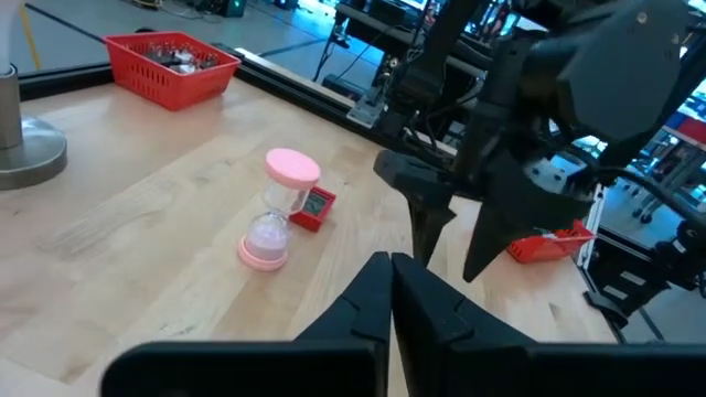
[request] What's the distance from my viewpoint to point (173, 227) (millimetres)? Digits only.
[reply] 310
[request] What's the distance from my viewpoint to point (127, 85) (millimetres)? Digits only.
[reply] 456
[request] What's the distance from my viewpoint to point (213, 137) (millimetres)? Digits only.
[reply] 453
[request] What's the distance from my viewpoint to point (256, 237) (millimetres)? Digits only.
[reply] 302
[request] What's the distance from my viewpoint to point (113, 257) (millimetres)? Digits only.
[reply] 263
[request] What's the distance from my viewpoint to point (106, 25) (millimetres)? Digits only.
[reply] 2929
